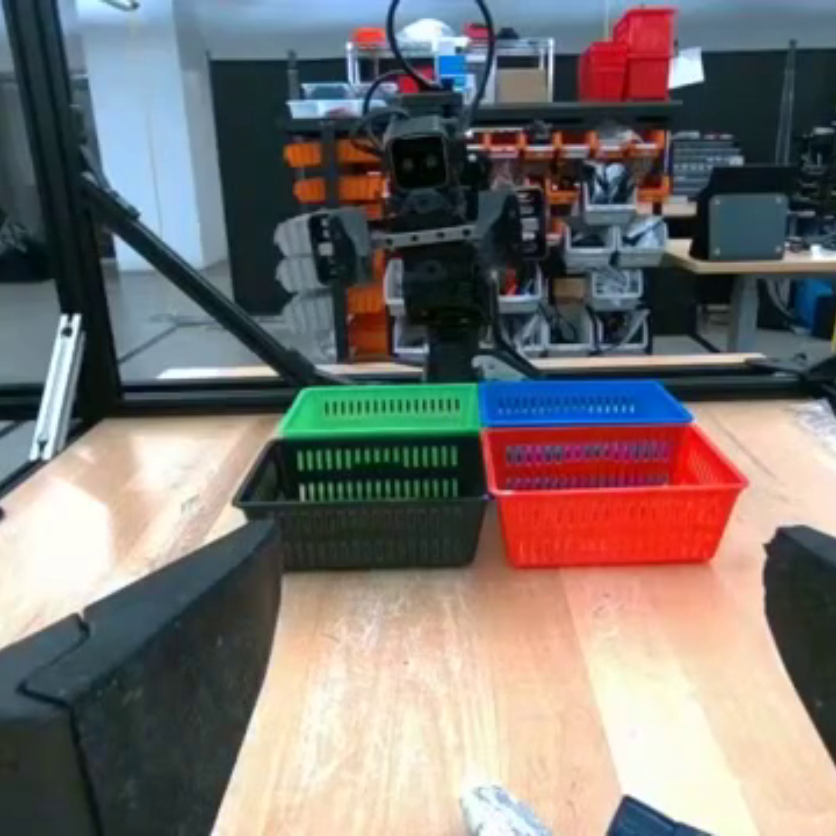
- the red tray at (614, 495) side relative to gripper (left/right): right
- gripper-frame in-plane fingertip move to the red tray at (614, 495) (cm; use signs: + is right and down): [8.4, 13.3]
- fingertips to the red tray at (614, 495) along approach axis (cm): 29.2
